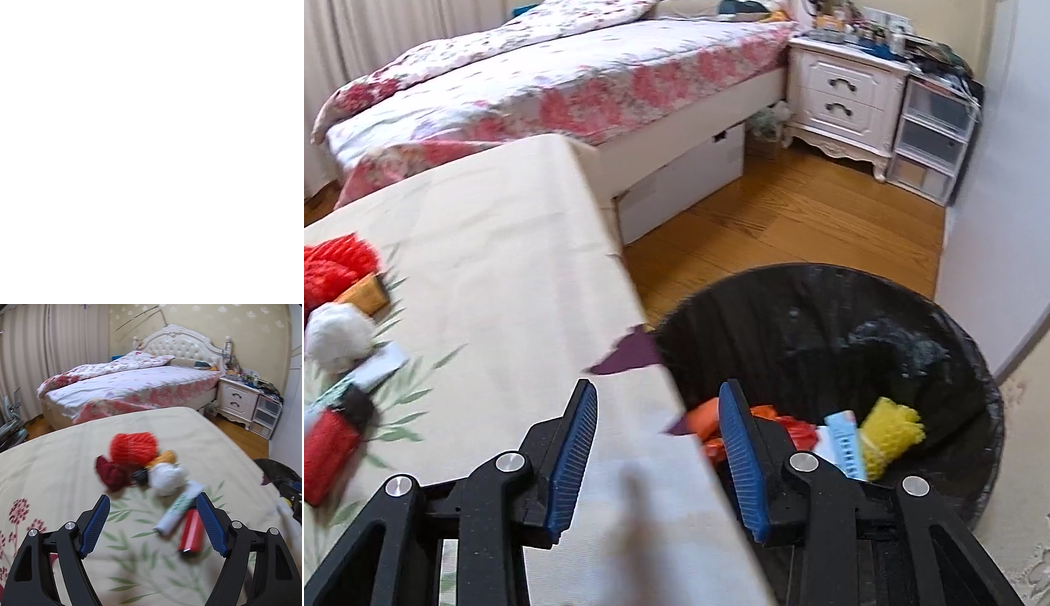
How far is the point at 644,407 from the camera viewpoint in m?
0.155

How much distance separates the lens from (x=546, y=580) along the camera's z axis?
0.342 feet

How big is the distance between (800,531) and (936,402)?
27.3cm

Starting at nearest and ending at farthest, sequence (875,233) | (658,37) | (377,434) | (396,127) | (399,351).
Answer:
(377,434) < (399,351) < (396,127) < (658,37) < (875,233)

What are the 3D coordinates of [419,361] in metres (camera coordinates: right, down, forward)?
(-0.139, 0.033, 0.171)

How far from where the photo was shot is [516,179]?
297mm

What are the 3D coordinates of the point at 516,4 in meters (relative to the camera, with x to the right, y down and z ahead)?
(-1.318, -2.500, 2.257)

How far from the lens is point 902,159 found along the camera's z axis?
1414 millimetres

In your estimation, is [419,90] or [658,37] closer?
[419,90]

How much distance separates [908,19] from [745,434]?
211.8 cm

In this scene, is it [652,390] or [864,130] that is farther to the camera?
[864,130]

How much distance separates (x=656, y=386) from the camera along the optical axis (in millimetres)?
162

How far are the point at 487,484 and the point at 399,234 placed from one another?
291 millimetres

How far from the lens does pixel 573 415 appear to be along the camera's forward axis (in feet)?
0.305

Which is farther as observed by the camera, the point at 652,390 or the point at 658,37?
the point at 658,37

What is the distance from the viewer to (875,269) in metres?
1.134

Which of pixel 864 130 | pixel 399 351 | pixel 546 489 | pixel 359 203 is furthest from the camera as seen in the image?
pixel 864 130

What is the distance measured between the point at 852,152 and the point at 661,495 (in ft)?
5.797

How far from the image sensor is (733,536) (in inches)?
4.63

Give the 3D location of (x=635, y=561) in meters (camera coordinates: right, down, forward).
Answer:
(-0.013, 0.091, 0.112)

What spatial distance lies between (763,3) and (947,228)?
1.432m

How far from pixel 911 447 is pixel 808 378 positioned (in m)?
0.112

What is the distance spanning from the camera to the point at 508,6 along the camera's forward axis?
2.228 metres
